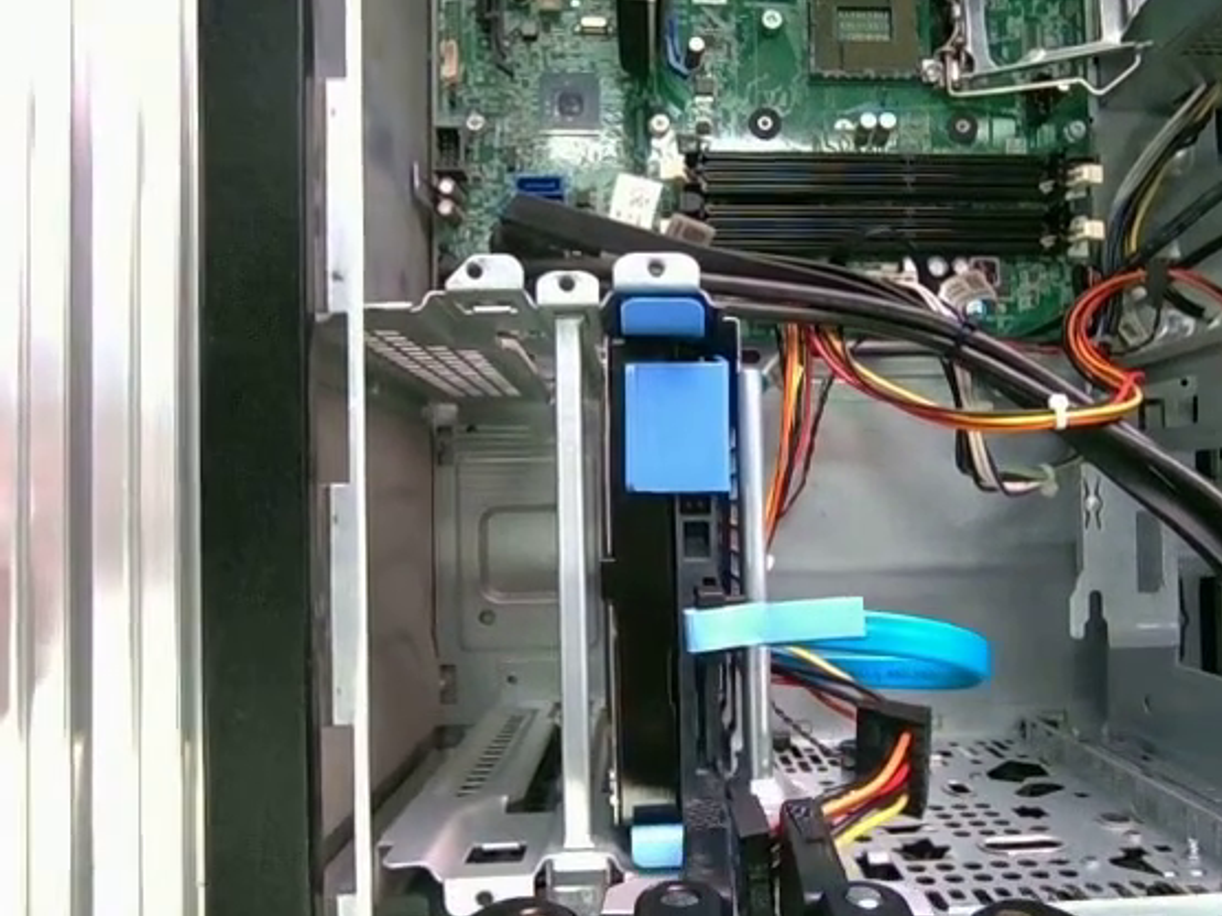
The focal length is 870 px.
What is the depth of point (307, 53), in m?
0.158
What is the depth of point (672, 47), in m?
0.308
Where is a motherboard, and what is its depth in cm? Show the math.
Position in the image: (751, 102)
Edge pixels: (436, 84), (1068, 157)
Apparent size = sqrt((1068 - 436)^2 + (157 - 84)^2) = 636 px
True size: about 23.1 cm
Depth = focal length * true size / apparent size = 870 * 23.1 / 636 = 31.6 cm
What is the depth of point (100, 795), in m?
0.319
